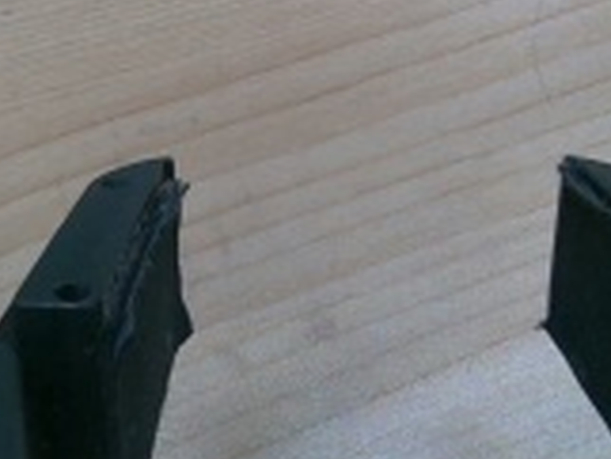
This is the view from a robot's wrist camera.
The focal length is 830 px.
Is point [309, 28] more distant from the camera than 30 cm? No.
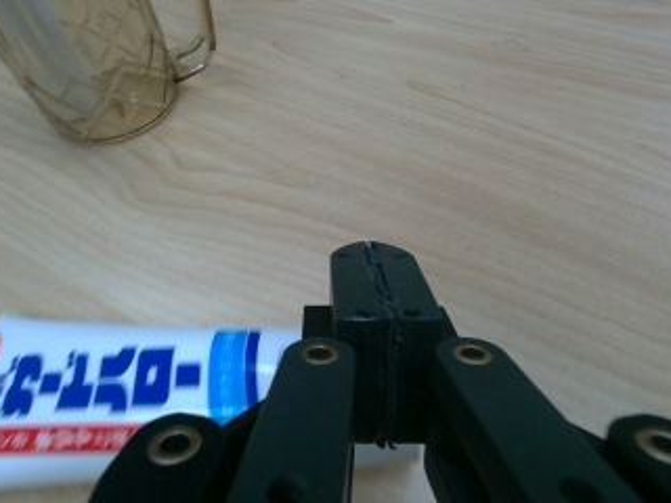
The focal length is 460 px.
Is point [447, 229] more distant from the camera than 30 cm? No.
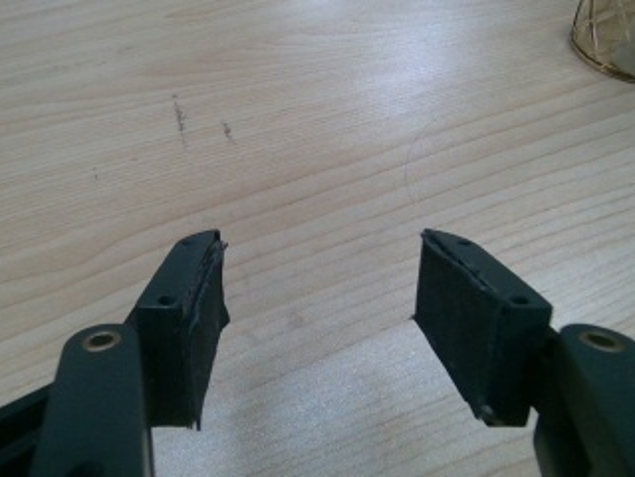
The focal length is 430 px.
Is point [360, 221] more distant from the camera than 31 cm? No.
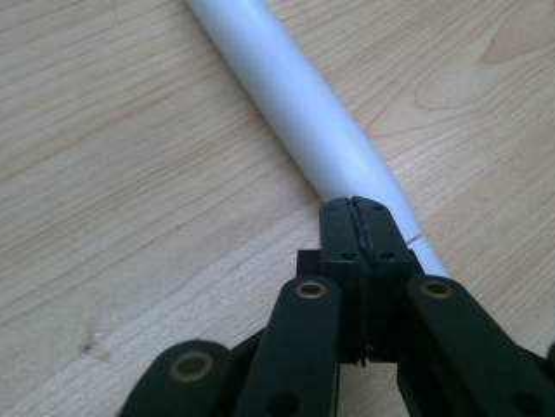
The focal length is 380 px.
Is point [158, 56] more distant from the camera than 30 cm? No.
